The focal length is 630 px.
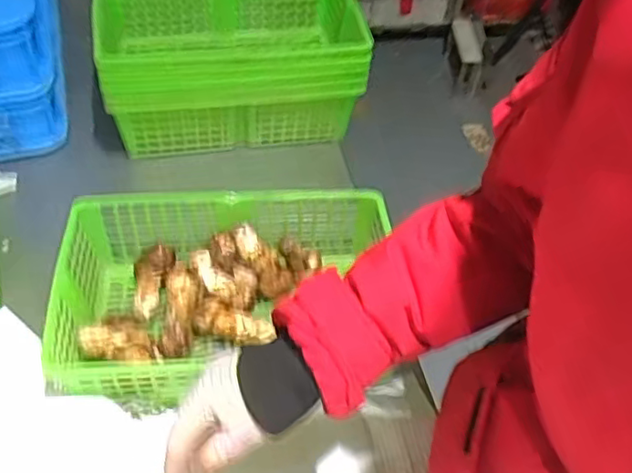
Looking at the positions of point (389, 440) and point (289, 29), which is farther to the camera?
point (289, 29)

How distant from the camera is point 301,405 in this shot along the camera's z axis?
17.92 inches

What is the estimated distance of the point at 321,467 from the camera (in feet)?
1.974

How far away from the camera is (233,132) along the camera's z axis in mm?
848

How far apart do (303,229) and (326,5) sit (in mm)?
431

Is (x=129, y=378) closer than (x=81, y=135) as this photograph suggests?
Yes

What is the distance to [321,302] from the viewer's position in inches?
17.96

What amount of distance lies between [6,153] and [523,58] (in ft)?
6.205

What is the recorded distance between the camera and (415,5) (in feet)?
6.765

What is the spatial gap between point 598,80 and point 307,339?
260mm

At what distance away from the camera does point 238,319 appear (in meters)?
0.665

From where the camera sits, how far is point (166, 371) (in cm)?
57.1

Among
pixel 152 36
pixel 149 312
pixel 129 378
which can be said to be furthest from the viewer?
pixel 152 36

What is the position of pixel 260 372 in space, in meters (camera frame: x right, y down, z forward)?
(-0.042, 0.102, 0.478)

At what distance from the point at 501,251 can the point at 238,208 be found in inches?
13.43

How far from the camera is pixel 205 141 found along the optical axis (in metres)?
0.859

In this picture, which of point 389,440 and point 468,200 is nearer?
point 468,200

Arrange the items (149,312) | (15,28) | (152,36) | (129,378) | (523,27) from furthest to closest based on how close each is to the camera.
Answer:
(523,27) > (152,36) > (15,28) > (149,312) > (129,378)

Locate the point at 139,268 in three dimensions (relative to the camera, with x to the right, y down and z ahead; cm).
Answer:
(-20.4, 3.7, 73.6)

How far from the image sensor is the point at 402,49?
2.095 metres

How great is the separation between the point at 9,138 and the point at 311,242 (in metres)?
0.447

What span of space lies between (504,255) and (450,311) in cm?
5.4

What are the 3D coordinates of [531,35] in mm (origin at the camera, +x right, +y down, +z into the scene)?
(771, -721, 2260)
